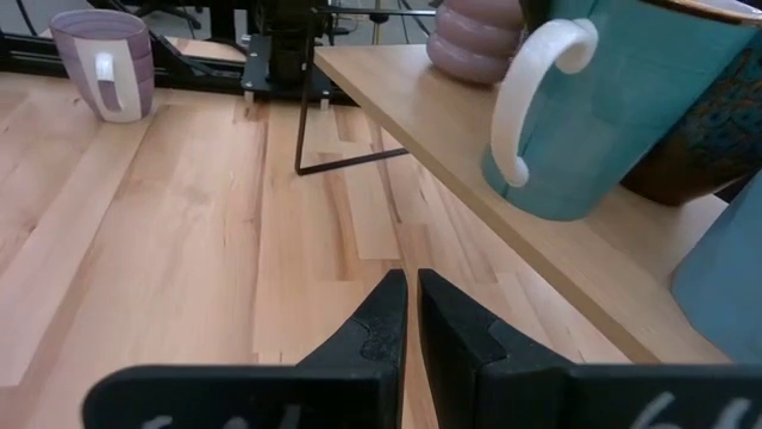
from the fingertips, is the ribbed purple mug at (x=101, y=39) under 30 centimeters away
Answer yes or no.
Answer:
No.
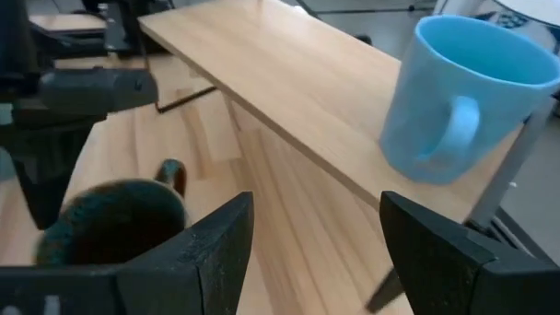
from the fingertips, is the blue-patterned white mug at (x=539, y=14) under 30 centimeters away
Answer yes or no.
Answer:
Yes.
